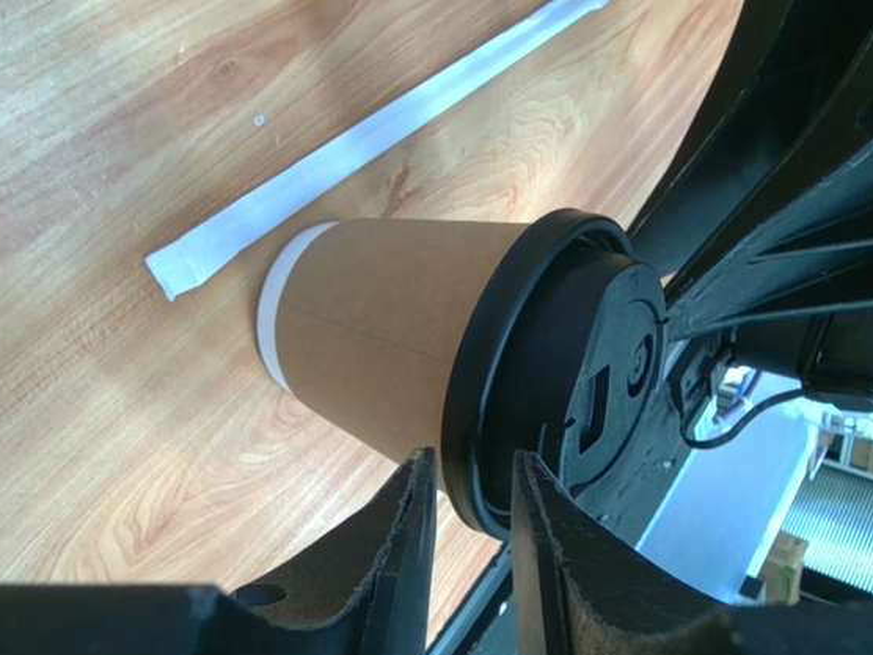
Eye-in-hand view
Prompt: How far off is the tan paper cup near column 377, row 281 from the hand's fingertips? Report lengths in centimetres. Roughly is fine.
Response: ~6 centimeters

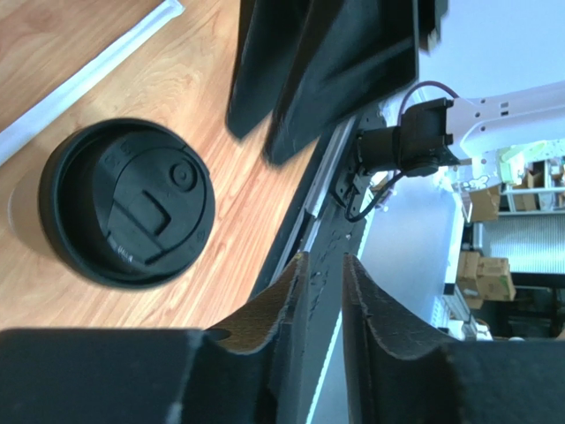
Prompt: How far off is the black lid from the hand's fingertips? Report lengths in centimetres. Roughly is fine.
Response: ~10 centimeters

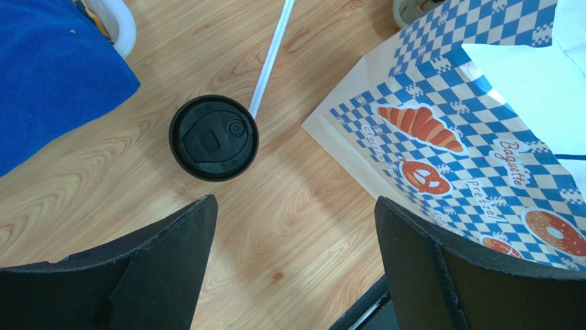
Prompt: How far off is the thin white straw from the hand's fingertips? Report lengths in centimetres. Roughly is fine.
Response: ~34 centimeters

